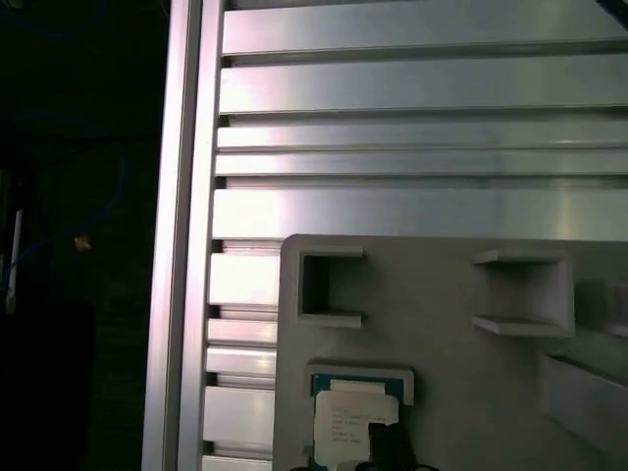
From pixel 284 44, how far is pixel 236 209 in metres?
0.103

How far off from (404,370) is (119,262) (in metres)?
1.096

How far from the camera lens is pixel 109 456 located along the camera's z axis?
3.563 feet

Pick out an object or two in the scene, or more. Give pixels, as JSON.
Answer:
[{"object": "cpu", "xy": [352, 421]}]

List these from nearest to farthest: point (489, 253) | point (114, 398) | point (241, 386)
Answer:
point (489, 253)
point (241, 386)
point (114, 398)

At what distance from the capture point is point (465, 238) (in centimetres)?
21.8

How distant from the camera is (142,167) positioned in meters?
1.125

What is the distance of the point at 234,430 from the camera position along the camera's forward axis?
22.4 cm

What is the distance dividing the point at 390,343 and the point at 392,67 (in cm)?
16.0

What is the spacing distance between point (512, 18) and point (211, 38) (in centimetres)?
18.1

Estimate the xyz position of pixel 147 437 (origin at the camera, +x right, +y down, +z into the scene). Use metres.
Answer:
(-0.100, 0.116, 0.226)

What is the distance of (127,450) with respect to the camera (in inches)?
42.79

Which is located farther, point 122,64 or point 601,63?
point 122,64

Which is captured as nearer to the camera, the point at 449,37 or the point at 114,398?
the point at 449,37

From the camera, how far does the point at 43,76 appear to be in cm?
115.7

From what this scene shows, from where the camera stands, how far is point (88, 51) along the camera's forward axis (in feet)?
3.781

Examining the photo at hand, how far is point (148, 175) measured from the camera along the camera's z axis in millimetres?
1125

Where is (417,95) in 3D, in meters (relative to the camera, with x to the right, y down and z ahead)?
(0.059, -0.084, 0.225)
